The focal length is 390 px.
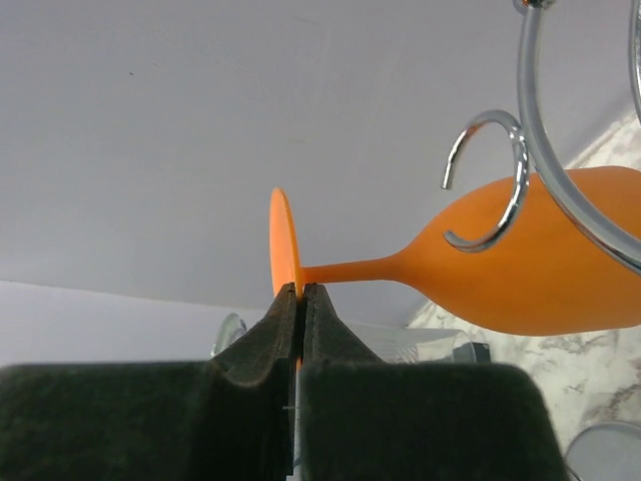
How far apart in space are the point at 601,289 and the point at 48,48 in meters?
0.485

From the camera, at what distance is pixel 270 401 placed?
0.053m

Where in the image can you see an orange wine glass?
(532, 267)

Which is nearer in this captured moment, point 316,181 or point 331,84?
point 331,84

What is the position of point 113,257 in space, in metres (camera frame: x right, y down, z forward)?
(-0.388, 0.025, 0.720)

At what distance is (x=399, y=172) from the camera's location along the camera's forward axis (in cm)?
50.2

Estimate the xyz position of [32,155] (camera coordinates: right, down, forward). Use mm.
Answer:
(-378, -114, 503)

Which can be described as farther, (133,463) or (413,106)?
(413,106)

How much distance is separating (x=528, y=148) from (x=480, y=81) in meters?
0.323

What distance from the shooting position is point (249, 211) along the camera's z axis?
59.3cm

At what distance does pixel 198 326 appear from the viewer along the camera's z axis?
2.795 ft

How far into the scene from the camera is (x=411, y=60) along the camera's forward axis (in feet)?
1.215

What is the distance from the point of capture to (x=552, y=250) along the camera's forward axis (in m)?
0.153

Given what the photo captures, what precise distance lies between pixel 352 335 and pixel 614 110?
44.3cm

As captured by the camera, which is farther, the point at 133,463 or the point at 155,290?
the point at 155,290

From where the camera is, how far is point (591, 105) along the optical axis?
39.5 centimetres

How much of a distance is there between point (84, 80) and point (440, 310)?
637mm

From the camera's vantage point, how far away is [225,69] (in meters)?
0.390
